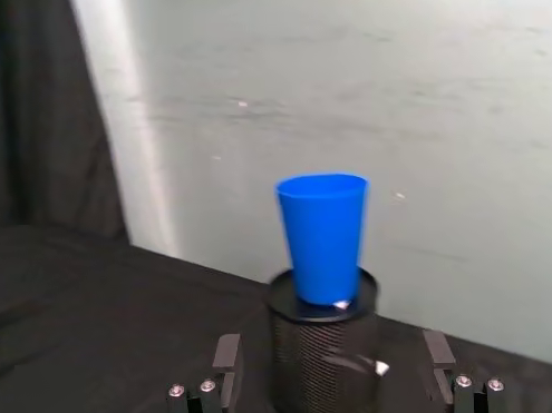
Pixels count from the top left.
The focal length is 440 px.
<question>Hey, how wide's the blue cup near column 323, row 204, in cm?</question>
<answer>The width across the blue cup near column 323, row 204 works out to 4.9 cm.</answer>
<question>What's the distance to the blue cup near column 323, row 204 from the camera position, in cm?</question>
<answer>Along the camera's viewing axis, the blue cup near column 323, row 204 is 27.3 cm out.</answer>
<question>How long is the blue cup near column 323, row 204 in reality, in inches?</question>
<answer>The actual length of the blue cup near column 323, row 204 is close to 3.8 in.</answer>
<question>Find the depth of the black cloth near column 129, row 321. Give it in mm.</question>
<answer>The camera is separated from the black cloth near column 129, row 321 by 481 mm.</answer>
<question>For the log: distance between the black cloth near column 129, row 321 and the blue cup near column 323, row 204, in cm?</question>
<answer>The real-world distance between the black cloth near column 129, row 321 and the blue cup near column 323, row 204 is approximately 31.6 cm.</answer>
